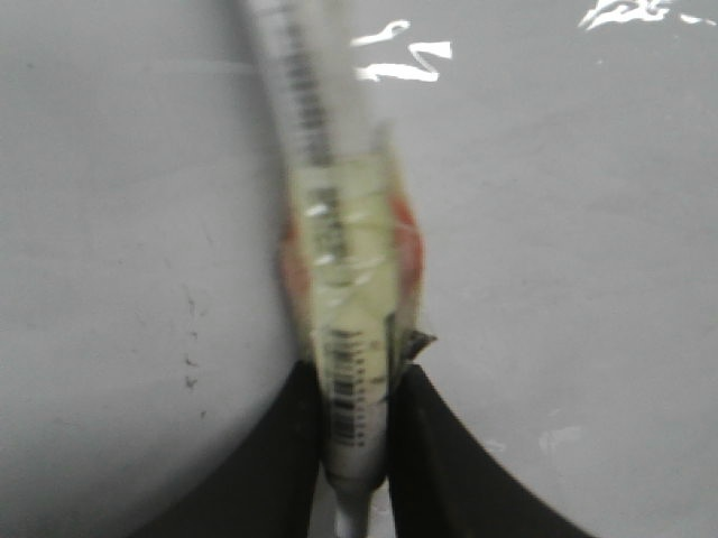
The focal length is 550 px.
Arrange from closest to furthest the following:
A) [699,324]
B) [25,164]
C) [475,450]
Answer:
[475,450] → [25,164] → [699,324]

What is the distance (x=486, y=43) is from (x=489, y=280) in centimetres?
5.2

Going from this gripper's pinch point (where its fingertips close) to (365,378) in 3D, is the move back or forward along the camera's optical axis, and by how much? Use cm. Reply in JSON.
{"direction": "back", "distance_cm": 1.9}

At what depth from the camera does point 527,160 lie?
12.3 centimetres

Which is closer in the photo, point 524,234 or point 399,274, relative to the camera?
point 399,274

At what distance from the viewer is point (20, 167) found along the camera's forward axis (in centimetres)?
10.2

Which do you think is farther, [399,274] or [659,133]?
[659,133]

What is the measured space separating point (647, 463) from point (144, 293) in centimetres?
13.9

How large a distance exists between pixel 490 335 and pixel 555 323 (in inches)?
0.67

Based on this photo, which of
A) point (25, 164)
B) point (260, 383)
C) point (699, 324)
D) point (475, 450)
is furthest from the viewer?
point (699, 324)

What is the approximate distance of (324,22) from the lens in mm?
100

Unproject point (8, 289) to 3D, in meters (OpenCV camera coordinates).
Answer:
(-0.067, 0.008, 0.107)

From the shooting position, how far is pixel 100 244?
10.8cm

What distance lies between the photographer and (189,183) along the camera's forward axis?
0.109 m

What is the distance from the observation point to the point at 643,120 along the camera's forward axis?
0.415 feet

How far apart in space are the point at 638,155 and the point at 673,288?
37mm

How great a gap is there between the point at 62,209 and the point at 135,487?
6.2 centimetres

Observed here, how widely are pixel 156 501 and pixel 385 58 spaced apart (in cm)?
10.7

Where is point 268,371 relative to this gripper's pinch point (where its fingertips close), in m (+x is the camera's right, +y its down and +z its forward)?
(-0.020, -0.006, 0.005)

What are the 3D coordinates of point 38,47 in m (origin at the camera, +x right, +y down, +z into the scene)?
(-0.056, -0.035, 0.098)

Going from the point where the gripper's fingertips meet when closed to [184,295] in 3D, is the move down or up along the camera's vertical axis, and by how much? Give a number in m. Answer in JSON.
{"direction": "up", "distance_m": 0.023}

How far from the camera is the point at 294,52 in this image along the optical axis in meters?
0.098

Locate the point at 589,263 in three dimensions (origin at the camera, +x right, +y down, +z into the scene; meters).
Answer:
(0.055, 0.004, 0.133)

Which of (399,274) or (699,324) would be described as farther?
(699,324)

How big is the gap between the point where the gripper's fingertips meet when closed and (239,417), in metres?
0.028

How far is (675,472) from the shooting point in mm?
157

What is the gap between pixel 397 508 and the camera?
3.90 inches
